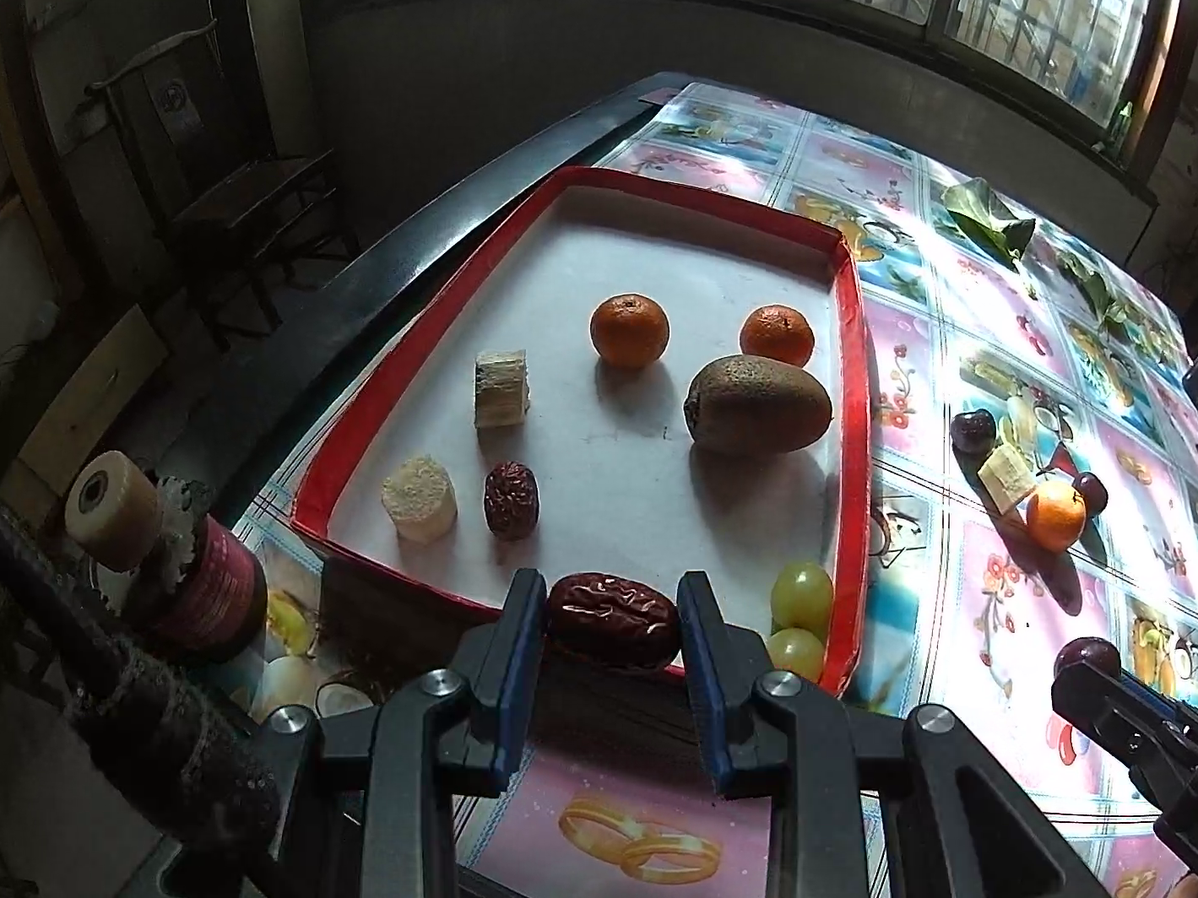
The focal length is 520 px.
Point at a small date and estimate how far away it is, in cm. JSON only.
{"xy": [609, 620], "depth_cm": 11.1}
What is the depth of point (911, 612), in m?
0.18
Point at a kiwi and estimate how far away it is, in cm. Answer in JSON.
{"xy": [745, 403], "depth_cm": 18.7}
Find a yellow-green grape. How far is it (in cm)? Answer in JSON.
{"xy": [802, 590], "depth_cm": 16.6}
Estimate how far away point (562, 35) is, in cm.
107.1
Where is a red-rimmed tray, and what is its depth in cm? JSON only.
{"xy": [638, 503], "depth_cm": 20.3}
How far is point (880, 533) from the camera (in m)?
0.20
